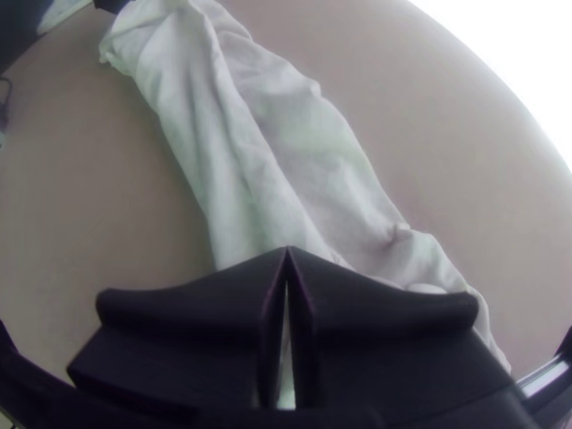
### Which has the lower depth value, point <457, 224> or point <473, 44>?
point <457, 224>

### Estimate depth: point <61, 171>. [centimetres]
about 21.3 cm

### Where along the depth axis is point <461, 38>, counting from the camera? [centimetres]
about 26.5 cm

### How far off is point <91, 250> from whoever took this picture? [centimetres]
about 19.0 cm

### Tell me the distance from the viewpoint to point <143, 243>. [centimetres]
about 19.3 cm

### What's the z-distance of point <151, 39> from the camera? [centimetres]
about 20.6 cm

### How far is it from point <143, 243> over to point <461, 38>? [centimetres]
about 45.5 cm

